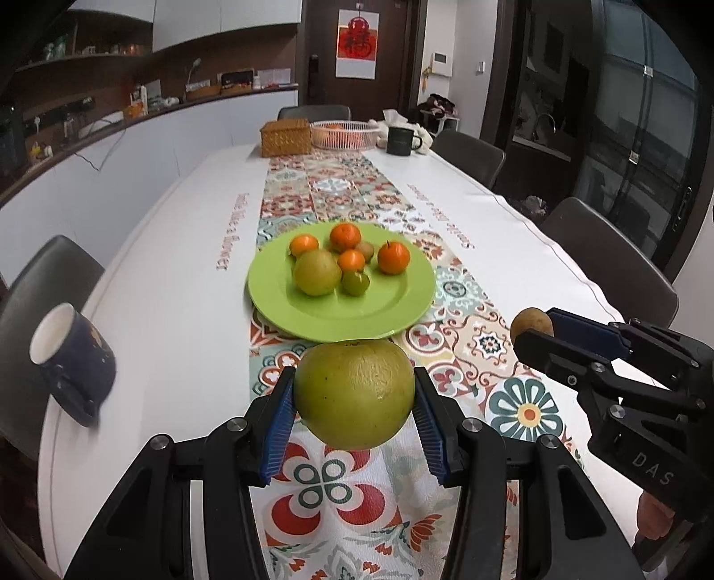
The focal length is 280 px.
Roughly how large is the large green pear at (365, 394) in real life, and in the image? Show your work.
Physical size ≈ 4.5 cm
Edge pixels: (293, 401), (415, 390)
Apparent size = √((415 − 293)² + (401 − 390)²) = 122 px
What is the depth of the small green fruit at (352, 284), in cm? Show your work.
Physical size ≈ 3.0 cm
Edge pixels: (341, 284), (369, 284)
Apparent size = 369 − 341 = 28 px
Depth = focal length × physical size / apparent size = 280 × 3.0 / 28 = 30.0 cm
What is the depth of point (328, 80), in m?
1.670
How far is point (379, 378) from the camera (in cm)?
8.8
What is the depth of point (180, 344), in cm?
24.8
